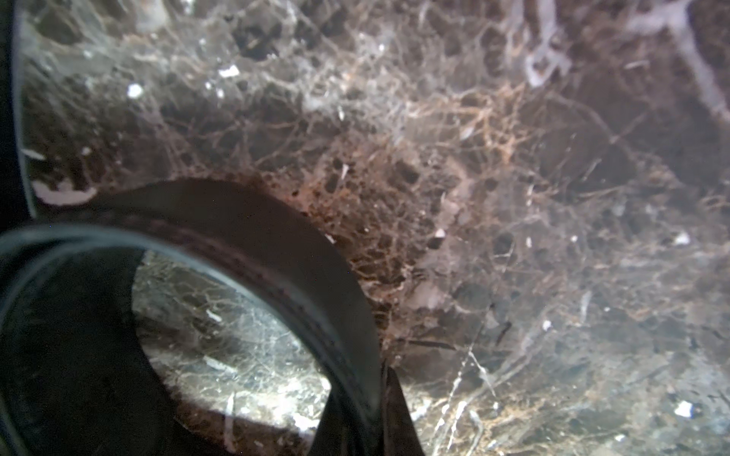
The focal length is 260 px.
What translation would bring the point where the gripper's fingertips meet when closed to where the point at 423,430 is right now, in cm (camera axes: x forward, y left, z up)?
(1.0, -2.5, -2.5)

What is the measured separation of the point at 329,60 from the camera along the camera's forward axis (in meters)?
0.067

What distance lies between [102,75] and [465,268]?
118 mm

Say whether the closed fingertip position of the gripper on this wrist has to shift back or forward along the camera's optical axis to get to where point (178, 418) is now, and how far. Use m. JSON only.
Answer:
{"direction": "forward", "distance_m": 0.018}

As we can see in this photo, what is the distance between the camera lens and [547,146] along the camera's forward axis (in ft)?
0.234

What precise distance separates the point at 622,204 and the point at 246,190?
0.111m

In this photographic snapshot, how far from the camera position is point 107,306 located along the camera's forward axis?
9.2 cm

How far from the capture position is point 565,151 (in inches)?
2.81

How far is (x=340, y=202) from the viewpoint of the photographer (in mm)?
79

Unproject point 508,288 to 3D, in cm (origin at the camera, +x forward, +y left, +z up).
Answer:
(8.5, -4.8, -1.7)

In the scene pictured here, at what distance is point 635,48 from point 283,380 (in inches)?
5.65

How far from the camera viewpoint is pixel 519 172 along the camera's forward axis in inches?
2.90

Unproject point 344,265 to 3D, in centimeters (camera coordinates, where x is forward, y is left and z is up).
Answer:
(8.3, 0.5, -1.0)

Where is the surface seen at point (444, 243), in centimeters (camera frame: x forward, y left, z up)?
(8.1, -2.6, -0.3)

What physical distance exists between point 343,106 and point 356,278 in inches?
1.93

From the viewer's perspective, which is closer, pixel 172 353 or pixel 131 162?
pixel 131 162

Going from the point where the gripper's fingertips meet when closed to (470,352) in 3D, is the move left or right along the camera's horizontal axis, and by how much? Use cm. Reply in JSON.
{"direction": "right", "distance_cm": 3.9}

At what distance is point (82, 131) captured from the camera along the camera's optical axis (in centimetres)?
7.6

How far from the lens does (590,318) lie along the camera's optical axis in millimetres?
86

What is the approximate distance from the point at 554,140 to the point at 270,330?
0.348ft

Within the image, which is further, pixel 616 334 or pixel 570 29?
pixel 616 334

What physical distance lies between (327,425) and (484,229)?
0.068m

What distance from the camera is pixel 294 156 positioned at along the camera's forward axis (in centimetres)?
7.5

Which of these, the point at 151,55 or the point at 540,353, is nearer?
the point at 151,55

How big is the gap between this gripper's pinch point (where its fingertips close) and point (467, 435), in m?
0.052
